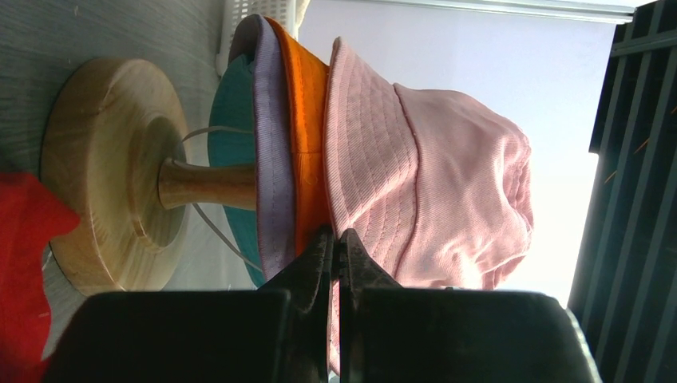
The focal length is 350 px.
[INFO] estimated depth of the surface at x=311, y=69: 15.1 centimetres
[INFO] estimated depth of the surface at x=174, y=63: 31.3 centimetres
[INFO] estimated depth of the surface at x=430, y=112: 17.8 centimetres
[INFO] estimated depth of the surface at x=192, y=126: 36.6 centimetres
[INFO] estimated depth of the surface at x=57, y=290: 16.6 centimetres
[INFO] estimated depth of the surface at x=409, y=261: 16.3 centimetres
